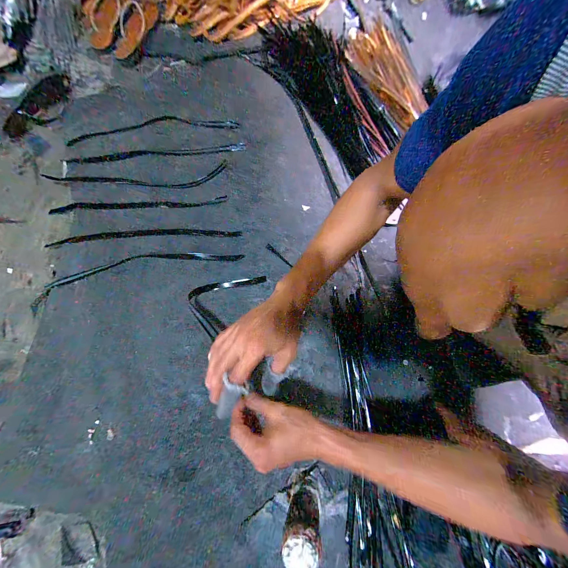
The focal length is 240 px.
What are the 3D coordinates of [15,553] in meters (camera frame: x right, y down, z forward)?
(-0.506, 0.509, 0.451)

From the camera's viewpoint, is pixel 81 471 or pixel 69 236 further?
pixel 69 236

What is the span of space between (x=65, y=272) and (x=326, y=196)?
27.14 inches

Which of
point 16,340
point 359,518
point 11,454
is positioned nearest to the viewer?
point 359,518

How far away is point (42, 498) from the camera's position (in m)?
0.480

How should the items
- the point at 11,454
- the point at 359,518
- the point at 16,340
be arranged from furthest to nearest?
1. the point at 16,340
2. the point at 11,454
3. the point at 359,518

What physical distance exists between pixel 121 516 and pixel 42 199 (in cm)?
76.4

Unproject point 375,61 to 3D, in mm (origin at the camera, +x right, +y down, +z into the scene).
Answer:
(260, -630, 677)

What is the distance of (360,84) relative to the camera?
2.165ft

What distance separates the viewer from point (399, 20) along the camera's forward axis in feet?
2.308

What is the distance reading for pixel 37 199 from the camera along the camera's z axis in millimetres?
630

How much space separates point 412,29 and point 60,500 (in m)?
1.473

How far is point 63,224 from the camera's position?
2.002 feet

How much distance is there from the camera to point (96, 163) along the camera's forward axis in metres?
0.641

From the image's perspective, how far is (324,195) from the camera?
65.3 centimetres

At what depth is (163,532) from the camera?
422 millimetres

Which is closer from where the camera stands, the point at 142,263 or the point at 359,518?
the point at 359,518

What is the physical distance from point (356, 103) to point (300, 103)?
160mm

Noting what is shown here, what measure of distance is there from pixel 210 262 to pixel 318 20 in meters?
0.808

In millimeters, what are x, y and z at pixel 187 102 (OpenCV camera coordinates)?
(-238, -447, 589)

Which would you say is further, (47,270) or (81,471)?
(47,270)

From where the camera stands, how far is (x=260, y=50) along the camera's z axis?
672mm

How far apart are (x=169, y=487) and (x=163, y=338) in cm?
28.8
